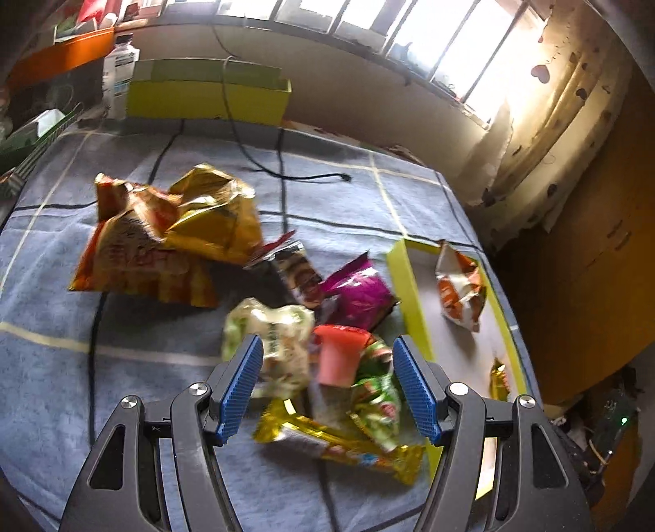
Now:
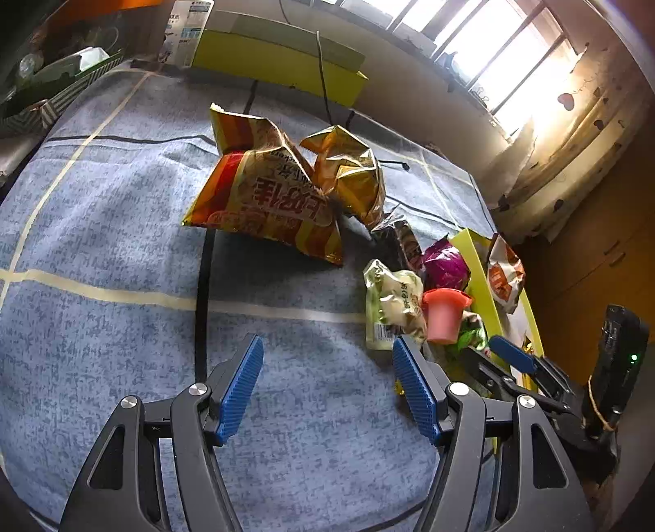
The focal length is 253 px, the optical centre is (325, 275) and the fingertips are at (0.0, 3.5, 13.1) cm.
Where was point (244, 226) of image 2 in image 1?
[112, 285]
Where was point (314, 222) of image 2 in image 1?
[170, 272]
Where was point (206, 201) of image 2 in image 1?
[82, 269]
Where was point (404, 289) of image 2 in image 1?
[273, 330]
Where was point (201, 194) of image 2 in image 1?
[81, 262]
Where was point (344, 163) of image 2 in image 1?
[192, 206]
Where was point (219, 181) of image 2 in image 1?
[90, 250]
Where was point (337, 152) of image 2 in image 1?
[193, 194]
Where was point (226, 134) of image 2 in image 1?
[100, 204]
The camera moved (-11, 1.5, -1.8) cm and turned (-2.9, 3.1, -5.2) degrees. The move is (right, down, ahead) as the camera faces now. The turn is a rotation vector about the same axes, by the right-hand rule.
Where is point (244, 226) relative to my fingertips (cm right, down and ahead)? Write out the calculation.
Same point in image 1: (112, 285)
Lens distortion: too large to triangulate
Depth ≈ 13.8 cm
Right of the camera ≈ -4.7 cm
Down from the camera ≈ -2.8 cm
Offset = (right, down, depth) - fingertips = (-4.7, -2.8, 13.8) - (0.0, 3.5, 13.1) = (-4.7, -6.3, 0.7) cm
Between the fingers? no
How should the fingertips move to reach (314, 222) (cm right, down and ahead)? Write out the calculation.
Same point in image 1: (170, 272)
Lens distortion: too large to triangulate
Depth ≈ 16.7 cm
Right of the camera = (x - centre x) · depth / focal length = (314 - 325) · 16.7 / 253 = -0.7 cm
Down from the camera = (y - centre y) · depth / focal length = (222 - 275) · 16.7 / 253 = -3.5 cm
Offset = (right, down, depth) - fingertips = (-0.7, -3.5, 16.7) - (0.0, 3.5, 13.1) = (-0.7, -7.0, 3.6) cm
Between the fingers? no
